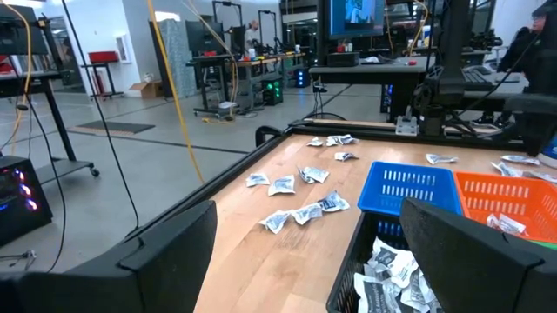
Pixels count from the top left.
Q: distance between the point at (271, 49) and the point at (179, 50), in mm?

The distance is about 1439 mm.

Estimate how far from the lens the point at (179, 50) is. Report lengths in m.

Close to 4.373 m.

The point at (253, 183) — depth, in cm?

52.7 cm, roughly.

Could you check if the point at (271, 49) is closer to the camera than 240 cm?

no

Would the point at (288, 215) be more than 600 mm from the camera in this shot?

no

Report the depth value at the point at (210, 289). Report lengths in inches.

Close to 12.0 in.

